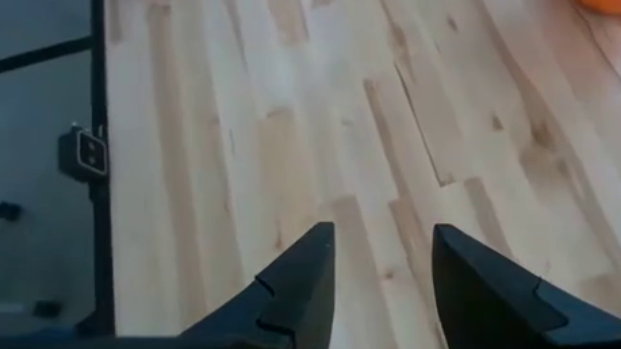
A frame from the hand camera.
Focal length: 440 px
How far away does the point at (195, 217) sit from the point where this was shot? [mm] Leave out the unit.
498

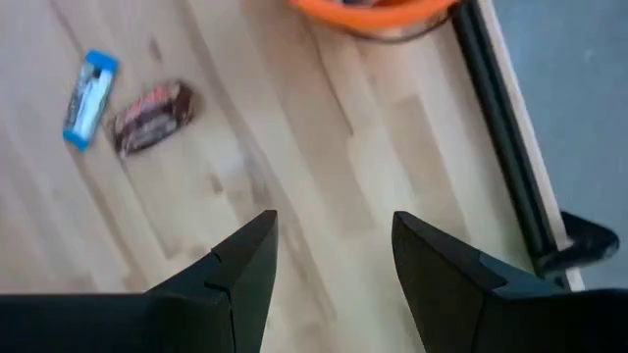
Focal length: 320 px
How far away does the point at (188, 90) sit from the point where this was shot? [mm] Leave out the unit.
303

